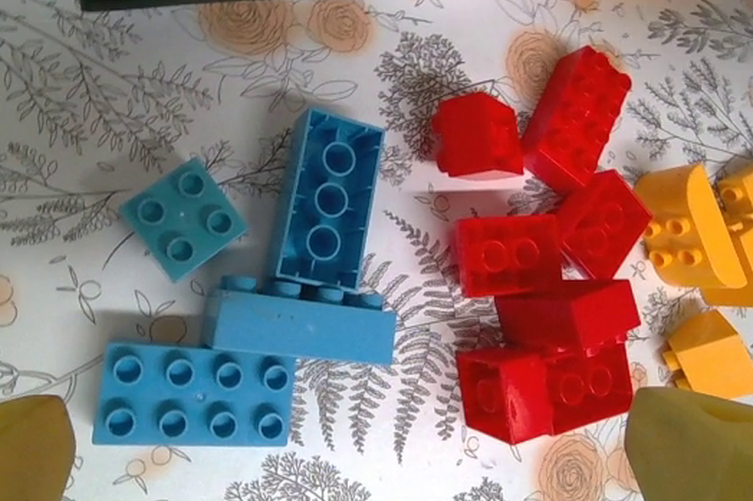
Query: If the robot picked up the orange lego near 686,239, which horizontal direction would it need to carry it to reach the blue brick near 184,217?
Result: left
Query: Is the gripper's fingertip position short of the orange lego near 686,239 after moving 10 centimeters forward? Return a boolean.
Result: true
